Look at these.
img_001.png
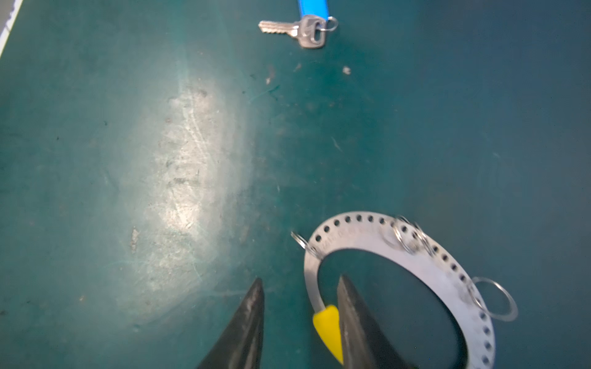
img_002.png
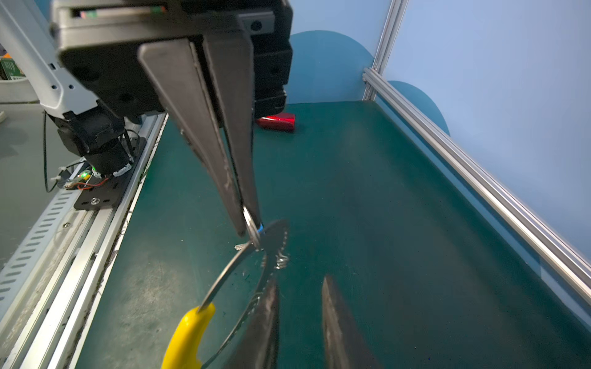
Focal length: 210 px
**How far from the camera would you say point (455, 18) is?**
0.492 m

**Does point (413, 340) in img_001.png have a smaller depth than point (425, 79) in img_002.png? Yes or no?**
yes

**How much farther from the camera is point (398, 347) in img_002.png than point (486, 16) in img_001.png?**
0.101 m

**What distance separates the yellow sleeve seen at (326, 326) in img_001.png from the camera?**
0.131 m

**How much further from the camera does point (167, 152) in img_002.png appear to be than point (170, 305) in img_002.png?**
0.213 m

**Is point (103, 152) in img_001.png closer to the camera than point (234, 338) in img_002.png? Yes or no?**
yes

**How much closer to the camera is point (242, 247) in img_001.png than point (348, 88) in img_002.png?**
0.647 m

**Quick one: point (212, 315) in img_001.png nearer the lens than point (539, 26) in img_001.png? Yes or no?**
yes

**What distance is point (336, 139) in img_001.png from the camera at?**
0.154 m

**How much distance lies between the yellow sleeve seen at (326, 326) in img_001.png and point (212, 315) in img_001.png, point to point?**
0.072 m

